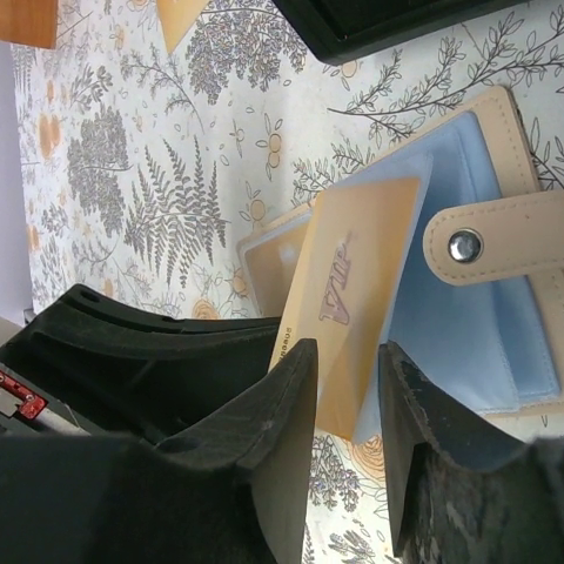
Q1. I'd like the distance from the camera to the wallet seen at (485,320).
Options: 26.5 centimetres | 10.5 centimetres | 42.0 centimetres | 16.7 centimetres
A1. 16.7 centimetres

Q2. Which way is the wallet seen at (485,320) from the gripper, left or right?
Options: right | left
A2. right

Q3. How far is it, along the gripper's heading, from the fingertips to the gold card seen at (364,216)?
Options: 4.8 centimetres | 2.7 centimetres | 8.5 centimetres
A3. 4.8 centimetres

Q4. The gripper needs to line up with the gold card seen at (364,216); what side-to-side move does that take?
A4. Right 0.6 centimetres.

